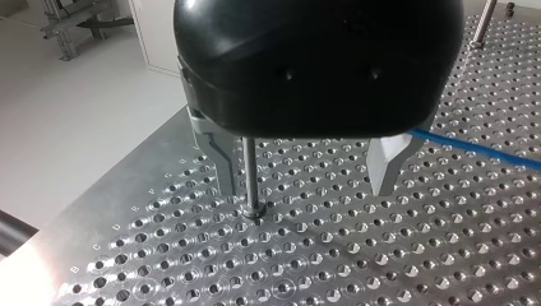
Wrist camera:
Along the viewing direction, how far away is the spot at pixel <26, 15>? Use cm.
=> Around 223.0 centimetres.
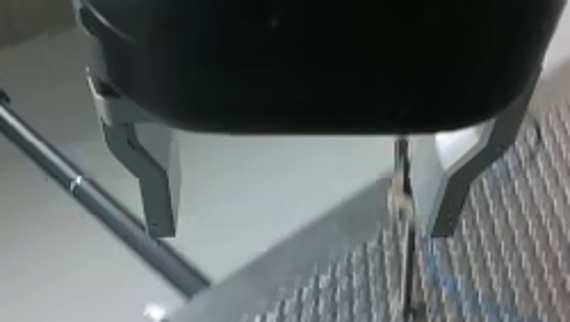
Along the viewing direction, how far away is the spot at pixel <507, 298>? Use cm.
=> Around 56.7 centimetres.
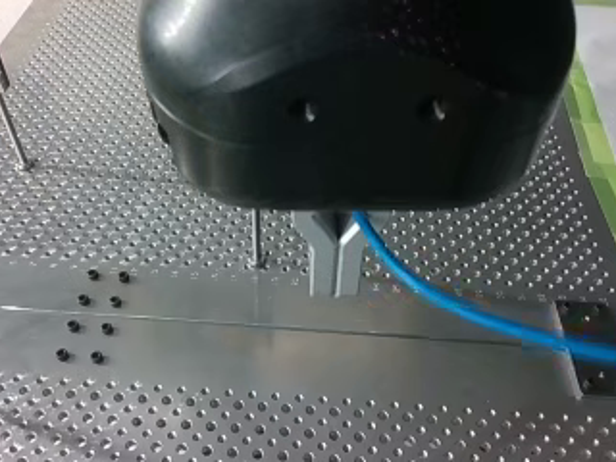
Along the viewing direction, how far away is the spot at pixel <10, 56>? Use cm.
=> Around 82.8 centimetres.
